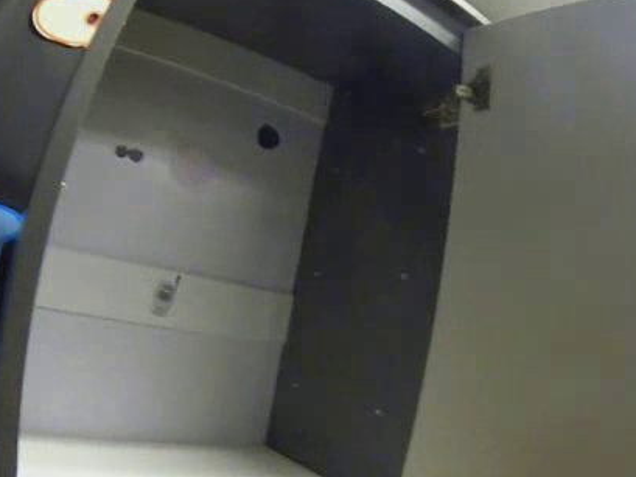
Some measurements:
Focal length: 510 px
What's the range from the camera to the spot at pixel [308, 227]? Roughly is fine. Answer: 67cm
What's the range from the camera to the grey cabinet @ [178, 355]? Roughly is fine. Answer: 55cm
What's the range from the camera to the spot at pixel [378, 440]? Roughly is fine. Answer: 46cm
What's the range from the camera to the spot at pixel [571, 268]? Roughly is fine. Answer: 36cm
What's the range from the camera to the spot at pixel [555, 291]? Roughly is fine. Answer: 36cm
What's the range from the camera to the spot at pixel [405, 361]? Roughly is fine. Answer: 47cm
